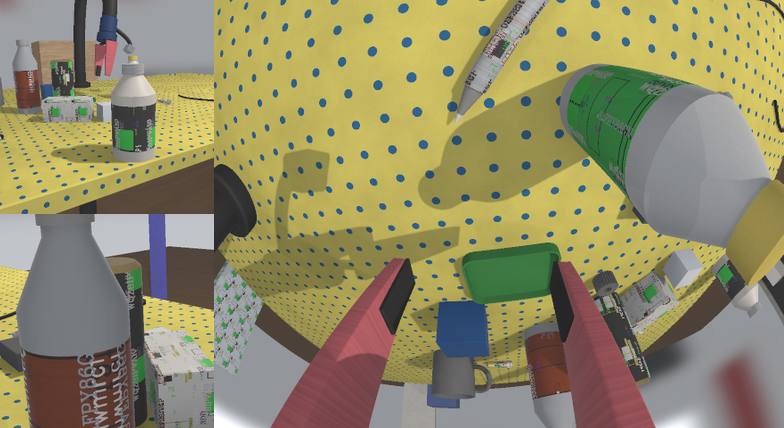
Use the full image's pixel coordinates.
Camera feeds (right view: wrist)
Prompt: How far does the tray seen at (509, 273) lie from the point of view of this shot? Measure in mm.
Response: ~227 mm.

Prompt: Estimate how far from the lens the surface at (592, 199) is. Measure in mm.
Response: ~183 mm.

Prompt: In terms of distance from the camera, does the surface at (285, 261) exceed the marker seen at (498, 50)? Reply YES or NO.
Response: YES.

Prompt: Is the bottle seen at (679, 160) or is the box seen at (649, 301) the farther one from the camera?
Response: The box.

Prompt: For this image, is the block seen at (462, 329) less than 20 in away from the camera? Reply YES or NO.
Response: YES.

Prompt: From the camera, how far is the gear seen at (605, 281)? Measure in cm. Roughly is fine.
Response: ~24 cm.

